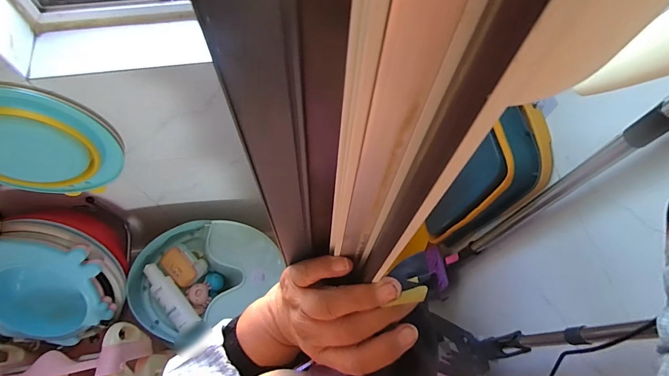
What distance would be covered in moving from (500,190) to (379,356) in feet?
1.676

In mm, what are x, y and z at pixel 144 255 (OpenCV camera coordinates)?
(-549, 198, 1030)

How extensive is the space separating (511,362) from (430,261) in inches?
12.06

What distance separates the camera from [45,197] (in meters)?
0.927

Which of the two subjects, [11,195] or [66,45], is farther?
[11,195]

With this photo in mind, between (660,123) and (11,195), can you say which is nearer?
(660,123)

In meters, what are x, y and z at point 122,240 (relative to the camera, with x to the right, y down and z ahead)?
(-0.670, 0.167, 1.127)

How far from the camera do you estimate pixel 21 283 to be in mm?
882

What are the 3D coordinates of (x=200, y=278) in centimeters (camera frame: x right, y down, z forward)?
(-41.1, 28.2, 109.6)

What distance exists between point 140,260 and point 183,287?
14.2cm

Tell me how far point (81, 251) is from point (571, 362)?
112.8cm

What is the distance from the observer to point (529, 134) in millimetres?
603

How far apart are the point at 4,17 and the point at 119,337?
0.760m

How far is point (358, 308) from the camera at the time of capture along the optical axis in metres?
0.228

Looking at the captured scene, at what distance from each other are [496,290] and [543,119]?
1.629 feet

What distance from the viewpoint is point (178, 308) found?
1018 mm

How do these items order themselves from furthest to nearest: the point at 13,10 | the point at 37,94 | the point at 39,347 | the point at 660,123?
the point at 39,347 → the point at 37,94 → the point at 13,10 → the point at 660,123

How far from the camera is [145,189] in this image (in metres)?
1.025

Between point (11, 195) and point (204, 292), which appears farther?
point (204, 292)

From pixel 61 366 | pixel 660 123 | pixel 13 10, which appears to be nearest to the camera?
pixel 660 123

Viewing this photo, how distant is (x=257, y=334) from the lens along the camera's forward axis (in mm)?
320

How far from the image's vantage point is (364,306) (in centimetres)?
22.7

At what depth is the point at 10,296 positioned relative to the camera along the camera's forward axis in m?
0.879
